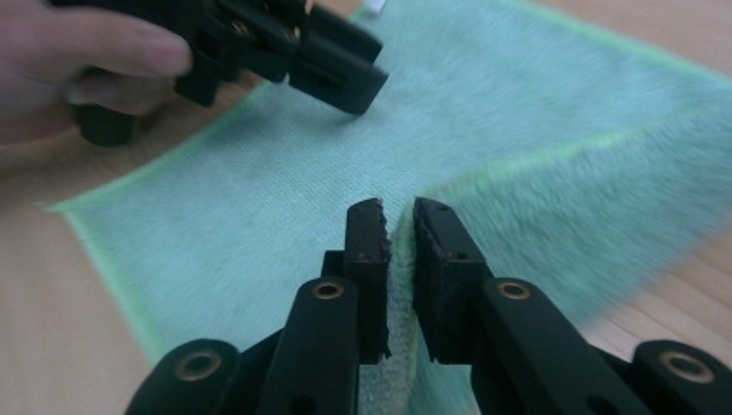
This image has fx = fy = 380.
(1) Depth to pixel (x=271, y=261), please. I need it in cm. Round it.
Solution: 16
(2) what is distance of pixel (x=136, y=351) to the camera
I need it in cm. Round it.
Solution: 15
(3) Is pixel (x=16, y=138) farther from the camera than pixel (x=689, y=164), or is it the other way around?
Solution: pixel (x=16, y=138)
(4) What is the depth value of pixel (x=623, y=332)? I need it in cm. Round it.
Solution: 13
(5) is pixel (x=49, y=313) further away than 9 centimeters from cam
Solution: Yes.
